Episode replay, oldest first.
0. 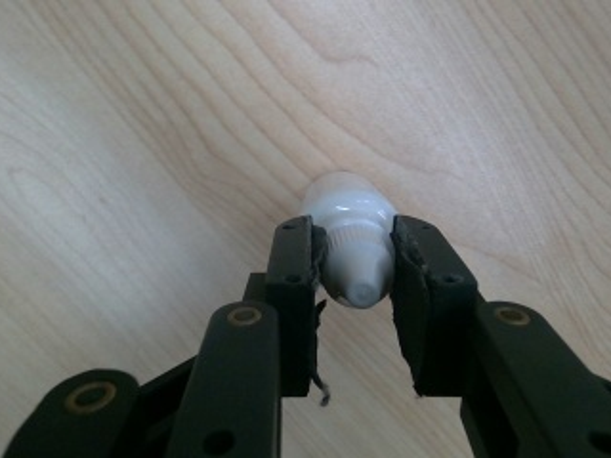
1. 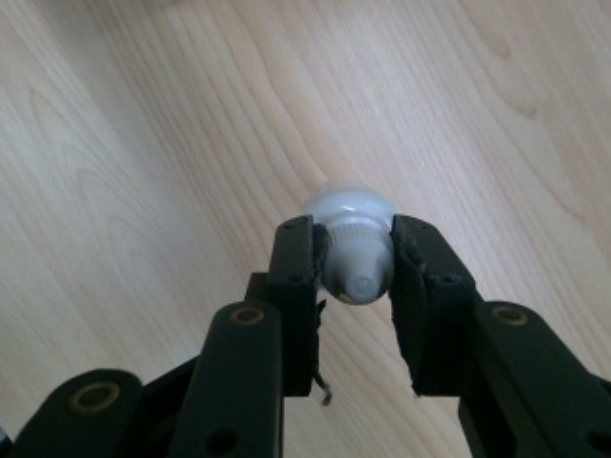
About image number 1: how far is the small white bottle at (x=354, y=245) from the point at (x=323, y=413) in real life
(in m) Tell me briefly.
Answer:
Best guess: 0.178 m.
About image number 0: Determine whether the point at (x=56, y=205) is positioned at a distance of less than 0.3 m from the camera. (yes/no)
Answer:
Yes.
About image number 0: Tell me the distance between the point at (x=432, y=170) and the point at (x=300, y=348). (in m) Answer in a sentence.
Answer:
It's about 0.100 m.
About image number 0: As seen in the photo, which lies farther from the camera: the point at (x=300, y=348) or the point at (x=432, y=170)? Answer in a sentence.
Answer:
The point at (x=432, y=170) lies farther out.
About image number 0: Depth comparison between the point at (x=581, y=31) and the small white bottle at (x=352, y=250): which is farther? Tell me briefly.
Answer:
The point at (x=581, y=31).
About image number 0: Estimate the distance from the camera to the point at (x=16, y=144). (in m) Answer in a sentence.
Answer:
Its depth is about 0.157 m.
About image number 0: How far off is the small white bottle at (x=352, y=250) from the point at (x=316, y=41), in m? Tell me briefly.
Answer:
roughly 0.088 m
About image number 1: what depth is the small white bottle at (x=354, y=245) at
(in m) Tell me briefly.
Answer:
0.097 m or so.
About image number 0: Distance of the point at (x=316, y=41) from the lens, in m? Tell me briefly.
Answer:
Close to 0.146 m.
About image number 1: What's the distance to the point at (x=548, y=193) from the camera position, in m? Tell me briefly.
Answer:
Approximately 0.219 m.
